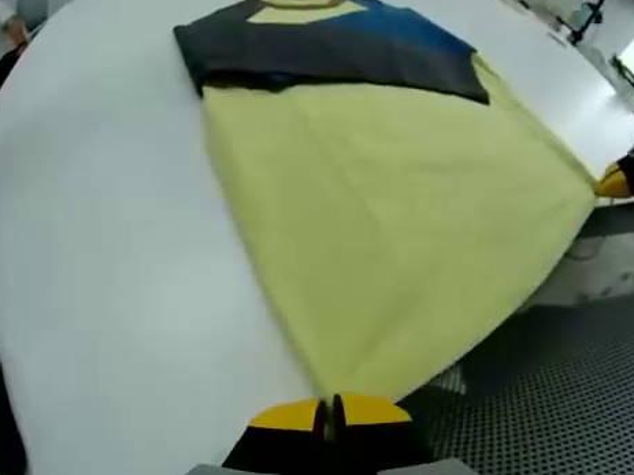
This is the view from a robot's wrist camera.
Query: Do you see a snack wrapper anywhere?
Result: no
Query: Depth reading at the spot at pixel <227, 419>?
Result: approx. 10.9 cm
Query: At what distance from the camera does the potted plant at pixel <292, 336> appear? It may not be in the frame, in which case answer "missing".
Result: missing
Query: Locate the yellow garment with one point. It may not be in the frame, in which case answer "missing".
Result: <389, 196>
Query: Point to the white table. It may not be in the frame, in which case answer "missing".
Result: <115, 251>
Query: Guess how far the spot at pixel <301, 416> is from the lens.
Result: approx. 8.4 cm
